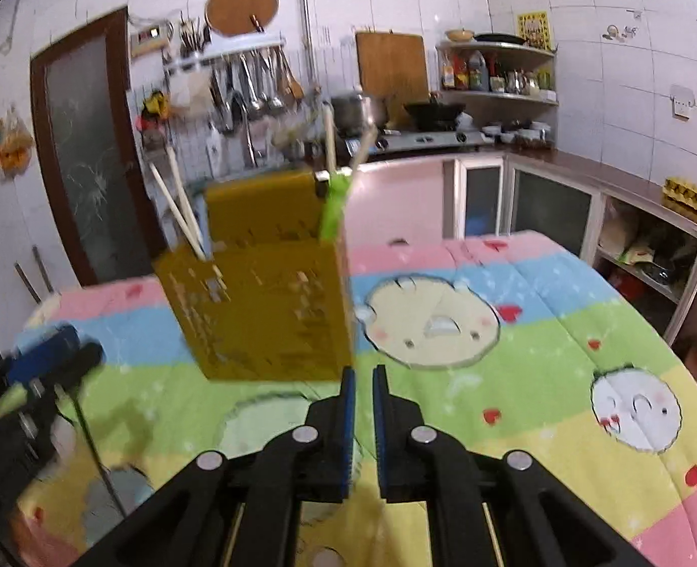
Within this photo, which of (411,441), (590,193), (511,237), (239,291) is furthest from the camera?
(590,193)

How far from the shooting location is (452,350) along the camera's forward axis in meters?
0.264

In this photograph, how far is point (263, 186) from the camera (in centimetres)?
25.7

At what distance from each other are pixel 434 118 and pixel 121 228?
5.565 feet

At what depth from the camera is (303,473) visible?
6.7 centimetres

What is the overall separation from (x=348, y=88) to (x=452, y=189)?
2.584ft

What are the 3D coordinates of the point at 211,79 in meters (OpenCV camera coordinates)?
(-0.638, -0.940, 1.104)

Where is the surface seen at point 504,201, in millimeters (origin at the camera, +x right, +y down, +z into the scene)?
(790, -424, 1403)

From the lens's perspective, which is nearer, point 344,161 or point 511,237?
point 511,237

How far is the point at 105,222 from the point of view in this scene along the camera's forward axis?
50.55 inches

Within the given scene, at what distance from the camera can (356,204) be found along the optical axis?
120.4cm

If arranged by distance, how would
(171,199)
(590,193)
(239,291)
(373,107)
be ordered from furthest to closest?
(373,107), (590,193), (171,199), (239,291)

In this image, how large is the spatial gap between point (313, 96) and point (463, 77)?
93.3 centimetres

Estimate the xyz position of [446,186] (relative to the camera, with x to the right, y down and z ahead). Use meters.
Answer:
(0.444, -0.446, 1.321)

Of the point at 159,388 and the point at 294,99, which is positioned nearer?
the point at 159,388

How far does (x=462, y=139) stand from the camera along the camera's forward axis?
1.267 metres

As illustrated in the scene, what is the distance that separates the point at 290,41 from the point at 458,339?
1.631 m

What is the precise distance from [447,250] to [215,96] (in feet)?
4.467

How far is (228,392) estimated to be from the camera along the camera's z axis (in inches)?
10.17

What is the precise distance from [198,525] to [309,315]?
0.617ft

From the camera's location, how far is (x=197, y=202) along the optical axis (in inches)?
38.92

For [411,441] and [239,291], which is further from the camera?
[239,291]

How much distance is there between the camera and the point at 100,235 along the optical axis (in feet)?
4.265
